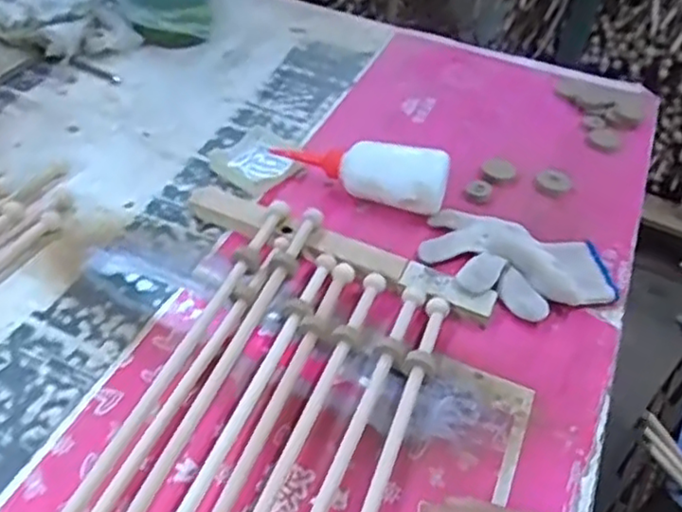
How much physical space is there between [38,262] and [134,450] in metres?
0.216

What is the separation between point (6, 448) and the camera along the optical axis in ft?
1.498

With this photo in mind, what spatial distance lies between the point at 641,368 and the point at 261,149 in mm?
1065

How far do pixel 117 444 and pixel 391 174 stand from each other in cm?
32.9

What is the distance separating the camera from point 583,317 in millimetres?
572

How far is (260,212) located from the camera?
60.4cm

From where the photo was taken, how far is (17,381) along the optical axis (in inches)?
19.45

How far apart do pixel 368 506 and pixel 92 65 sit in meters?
0.616

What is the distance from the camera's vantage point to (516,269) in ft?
1.936

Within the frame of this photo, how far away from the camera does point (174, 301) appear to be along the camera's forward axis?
1.816 ft

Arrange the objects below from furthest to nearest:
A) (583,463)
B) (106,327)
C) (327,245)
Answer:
(327,245)
(106,327)
(583,463)

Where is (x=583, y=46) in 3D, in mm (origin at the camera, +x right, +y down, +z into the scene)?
(536, -460, 1481)

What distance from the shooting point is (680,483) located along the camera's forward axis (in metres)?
0.716

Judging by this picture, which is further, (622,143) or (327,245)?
(622,143)

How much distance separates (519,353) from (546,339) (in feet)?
0.103

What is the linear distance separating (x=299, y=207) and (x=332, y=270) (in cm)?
10.7

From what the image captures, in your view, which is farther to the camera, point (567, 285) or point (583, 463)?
point (567, 285)

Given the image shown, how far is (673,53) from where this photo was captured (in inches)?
53.30

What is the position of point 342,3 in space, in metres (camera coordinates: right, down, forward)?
(0.003, -0.546, 1.452)

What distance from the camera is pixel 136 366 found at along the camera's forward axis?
0.508 metres

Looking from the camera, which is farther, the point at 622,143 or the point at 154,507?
the point at 622,143

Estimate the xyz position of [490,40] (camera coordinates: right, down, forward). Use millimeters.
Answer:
(371, -535, 1669)

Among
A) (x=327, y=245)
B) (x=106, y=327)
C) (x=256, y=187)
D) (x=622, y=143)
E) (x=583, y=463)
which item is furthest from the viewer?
(x=622, y=143)
